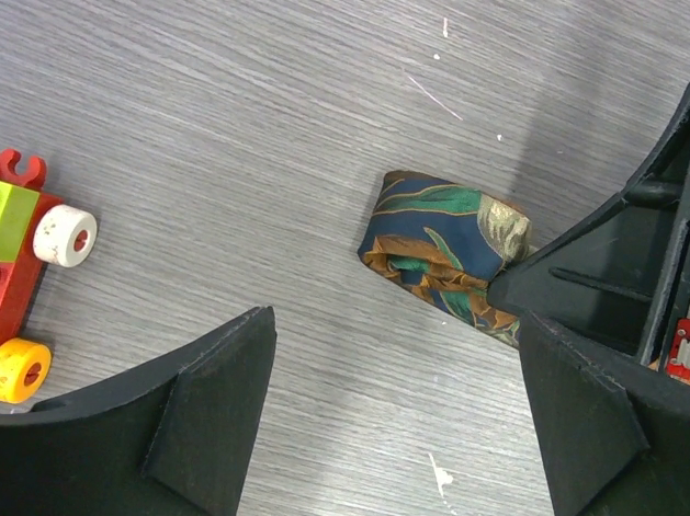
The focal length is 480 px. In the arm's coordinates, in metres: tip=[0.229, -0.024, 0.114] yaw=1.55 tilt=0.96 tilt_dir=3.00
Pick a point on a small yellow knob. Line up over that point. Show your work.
Small yellow knob: at (14, 373)
Where the gripper would land: (363, 314)
Offset right in the picture ≈ -0.152 m
Offset up in the picture ≈ -0.025 m
Picture right, in the arm's axes = (cos(yaw), sin(yaw)) = (cos(1.55), sin(1.55)) = (0.021, 1.000)
Picture up, in the arm's axes = (-sin(yaw), cos(yaw)) = (-1.000, 0.021)
Move = offset right * picture right + offset up * picture up = -0.152 * (0.021, 1.000) + (-0.025) * (-1.000, 0.021) = (0.022, -0.153) m
New position = tip + move = (0.229, -0.024) + (0.022, -0.153) = (0.251, -0.177) m
Distance to move = sqrt(0.022^2 + (-0.153)^2) = 0.155 m
Lined up before the move (within 0.02 m)? 0.155 >= 0.02, so no
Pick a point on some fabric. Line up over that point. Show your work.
Fabric: at (447, 234)
Where the gripper would land: (363, 314)
Offset right in the picture ≈ 0.032 m
Offset up in the picture ≈ 0.036 m
Picture right, in the arm's axes = (cos(yaw), sin(yaw)) = (cos(1.55), sin(1.55)) = (0.021, 1.000)
Picture up, in the arm's axes = (-sin(yaw), cos(yaw)) = (-1.000, 0.021)
Move = offset right * picture right + offset up * picture up = 0.032 * (0.021, 1.000) + 0.036 * (-1.000, 0.021) = (-0.035, 0.033) m
New position = tip + move = (0.229, -0.024) + (-0.035, 0.033) = (0.194, 0.009) m
Distance to move = sqrt((-0.035)^2 + 0.033^2) = 0.048 m
Lined up before the move (within 0.02 m)? 0.048 >= 0.02, so no
